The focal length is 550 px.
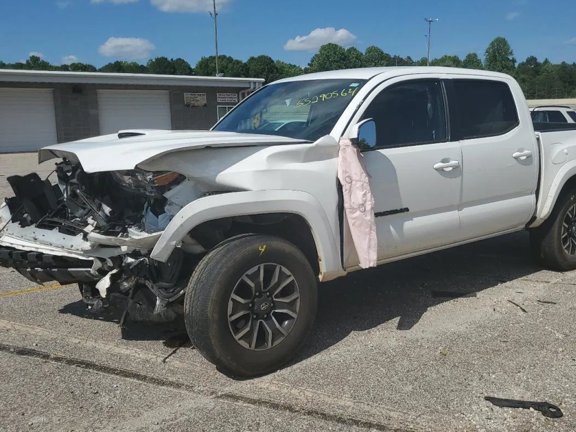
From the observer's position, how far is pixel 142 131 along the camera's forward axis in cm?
436

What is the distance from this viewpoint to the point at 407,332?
4.17 metres

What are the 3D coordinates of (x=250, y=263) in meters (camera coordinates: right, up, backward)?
(-0.23, -0.28, -3.34)

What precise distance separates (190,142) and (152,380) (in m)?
1.49

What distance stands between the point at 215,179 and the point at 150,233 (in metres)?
0.52

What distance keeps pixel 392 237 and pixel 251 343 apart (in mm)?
1333

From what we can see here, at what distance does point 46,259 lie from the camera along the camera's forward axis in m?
3.65

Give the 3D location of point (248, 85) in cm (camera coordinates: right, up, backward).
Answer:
(-252, 830, -3497)

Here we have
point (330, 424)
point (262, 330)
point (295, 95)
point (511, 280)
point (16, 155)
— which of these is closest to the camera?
point (330, 424)

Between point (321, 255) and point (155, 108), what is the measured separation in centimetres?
3048

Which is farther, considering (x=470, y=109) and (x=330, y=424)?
(x=470, y=109)

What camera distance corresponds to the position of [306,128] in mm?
4139

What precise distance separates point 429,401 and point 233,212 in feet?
5.19

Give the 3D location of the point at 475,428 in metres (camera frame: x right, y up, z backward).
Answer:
(0.99, -1.12, -2.88)

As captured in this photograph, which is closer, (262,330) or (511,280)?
(262,330)

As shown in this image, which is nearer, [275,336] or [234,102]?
[275,336]

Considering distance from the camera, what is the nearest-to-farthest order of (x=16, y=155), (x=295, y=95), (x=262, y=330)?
1. (x=262, y=330)
2. (x=295, y=95)
3. (x=16, y=155)

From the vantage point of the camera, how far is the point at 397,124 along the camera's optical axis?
13.7 ft

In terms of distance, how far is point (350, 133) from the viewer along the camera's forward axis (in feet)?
12.5

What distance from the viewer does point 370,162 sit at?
12.8ft

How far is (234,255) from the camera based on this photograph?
3.29 metres

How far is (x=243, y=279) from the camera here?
3345mm

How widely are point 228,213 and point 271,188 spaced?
0.32 m
